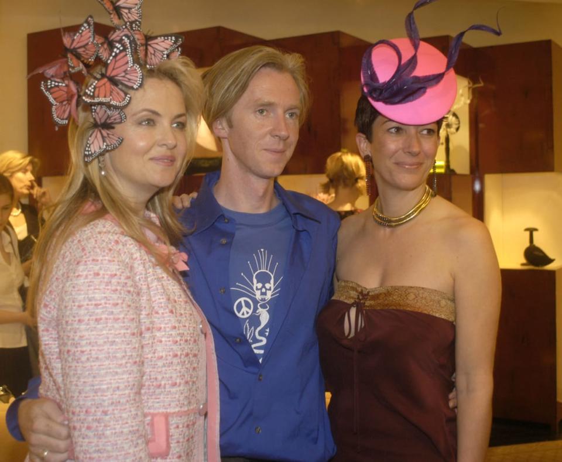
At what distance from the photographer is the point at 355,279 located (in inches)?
88.5

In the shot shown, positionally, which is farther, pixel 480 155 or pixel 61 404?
pixel 480 155

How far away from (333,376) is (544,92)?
4486 mm

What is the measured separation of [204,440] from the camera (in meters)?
1.77

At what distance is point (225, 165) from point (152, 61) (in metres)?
0.64

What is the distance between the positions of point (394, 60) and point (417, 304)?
0.79m

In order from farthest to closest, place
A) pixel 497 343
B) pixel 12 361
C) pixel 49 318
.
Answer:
pixel 497 343
pixel 12 361
pixel 49 318

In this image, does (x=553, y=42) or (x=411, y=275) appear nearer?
(x=411, y=275)

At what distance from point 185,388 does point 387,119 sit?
3.57 feet

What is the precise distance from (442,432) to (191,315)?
0.88m

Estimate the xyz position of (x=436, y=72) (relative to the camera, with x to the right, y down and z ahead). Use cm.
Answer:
(50, -50, 223)

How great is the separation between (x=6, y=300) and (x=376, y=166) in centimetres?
289

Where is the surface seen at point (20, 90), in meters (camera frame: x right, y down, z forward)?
(-2.34, -1.26, 6.26)

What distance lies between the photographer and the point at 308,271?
2189mm

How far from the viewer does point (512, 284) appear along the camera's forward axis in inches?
224

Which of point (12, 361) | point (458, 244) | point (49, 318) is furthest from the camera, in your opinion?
point (12, 361)

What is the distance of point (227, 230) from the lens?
2189mm

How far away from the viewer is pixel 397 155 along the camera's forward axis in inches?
86.5

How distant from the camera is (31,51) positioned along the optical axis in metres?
6.10

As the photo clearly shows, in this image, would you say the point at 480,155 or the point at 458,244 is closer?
the point at 458,244

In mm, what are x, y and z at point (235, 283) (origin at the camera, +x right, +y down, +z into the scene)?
(-138, 160, 2125)

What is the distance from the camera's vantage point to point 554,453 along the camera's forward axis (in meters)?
3.32

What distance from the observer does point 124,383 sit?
55.7 inches
